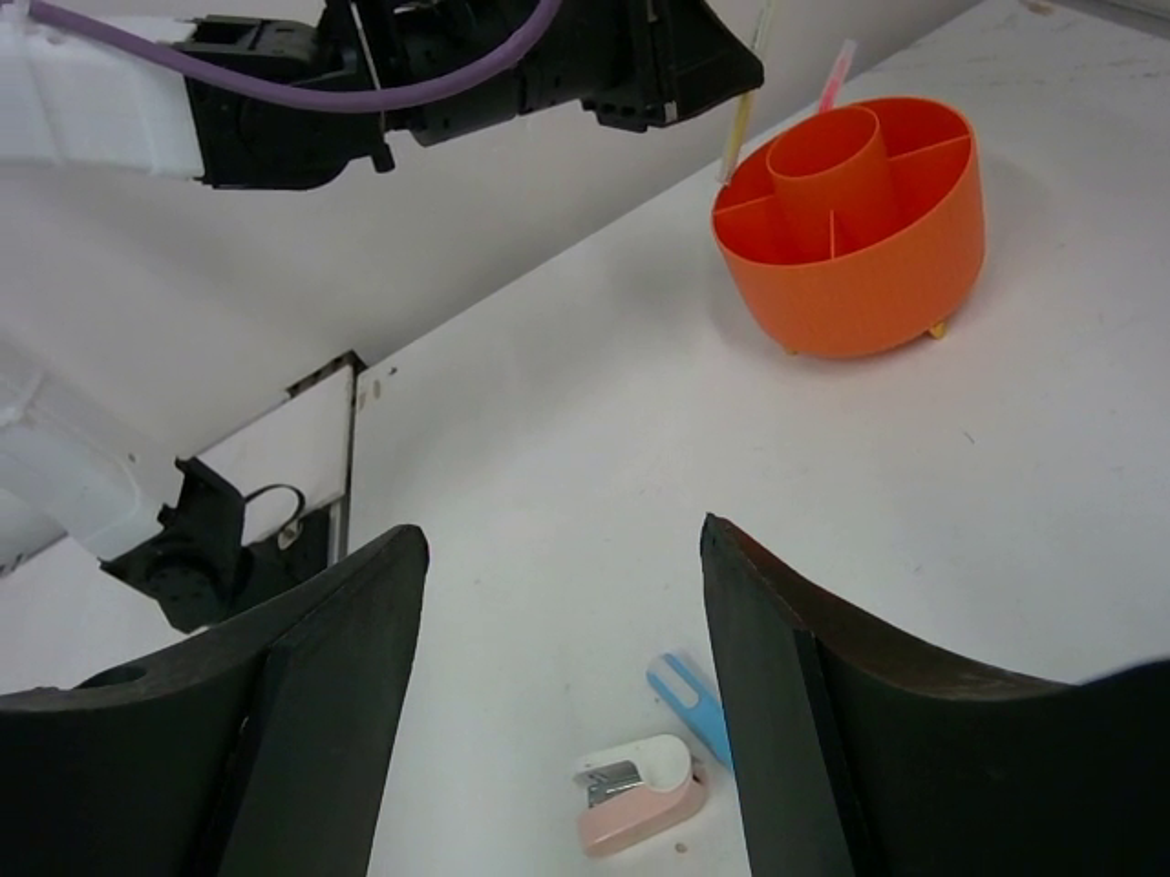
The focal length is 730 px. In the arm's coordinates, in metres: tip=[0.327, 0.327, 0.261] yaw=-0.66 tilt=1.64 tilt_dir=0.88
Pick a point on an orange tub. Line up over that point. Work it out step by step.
Orange tub: pixel (850, 220)
Where the gripper would land: (818, 845)
Offset right in the image ≈ 0.102 m
Offset up in the image ≈ 0.272 m
Image right, in the arm's axes = (cos(yaw), sin(yaw)) = (cos(-0.66), sin(-0.66)) = (0.790, -0.613)
Image up, in the arm's axes = (-sin(yaw), cos(yaw)) = (0.613, 0.790)
Move = offset right × image right + offset up × image up = 0.102 × (0.790, -0.613) + 0.272 × (0.613, 0.790) = (0.247, 0.152) m
Target = tip + move = (0.327, 0.327) + (0.247, 0.152) = (0.574, 0.479) m
Distance to move = √(0.247² + 0.152²) = 0.290 m
Lined up before the move (within 0.02 m)? 0.290 ≥ 0.02, so no
